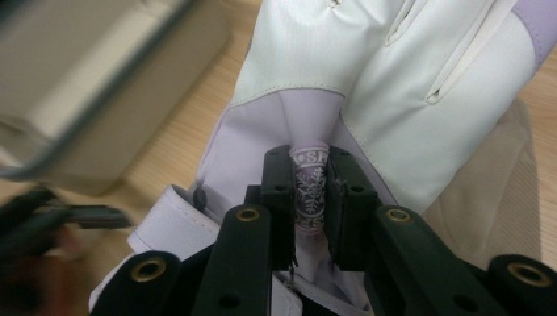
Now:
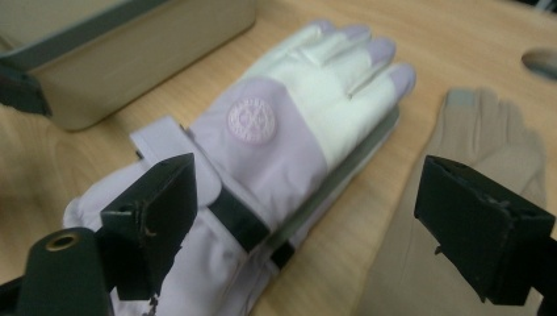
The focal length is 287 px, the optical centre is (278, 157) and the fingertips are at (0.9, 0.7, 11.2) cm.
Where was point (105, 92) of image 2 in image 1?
[118, 153]
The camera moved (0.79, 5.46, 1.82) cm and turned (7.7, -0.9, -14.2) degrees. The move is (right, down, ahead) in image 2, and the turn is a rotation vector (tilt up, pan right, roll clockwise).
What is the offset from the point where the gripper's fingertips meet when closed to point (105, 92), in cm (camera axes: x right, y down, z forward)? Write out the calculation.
In image 1: (118, 153)
Lens distortion: small
Without the rotation = (118, 153) rotated by (-7.7, 0.9, 14.2) degrees = (125, 153)
Disparity in y = 153 - 92 = 61 px
Pixels from centre = 153 - 157 = -4 px
Depth = (focal length * move down - pixels from centre * move ahead) / disparity = (287 * 5.46 - (-4) * 1.82) / 61 = (1567.02 - (-7.28)) / 61 = 1574.3 / 61 = 25.8 cm
Right of the camera = (x - centre x) * depth / focal length = (105 - 278) * 25.8 / 287 = -15.6 cm
Down from the camera = (y - centre y) * depth / focal length = (92 - 157) * 25.8 / 287 = -5.8 cm
From the fingertips = (right, down, depth) - fingertips = (-15.6, -5.8, 25.8) - (0.9, 0.7, 11.2) = (-16.5, -6.5, 14.6) cm
Would the fingertips close on that exact spot? no
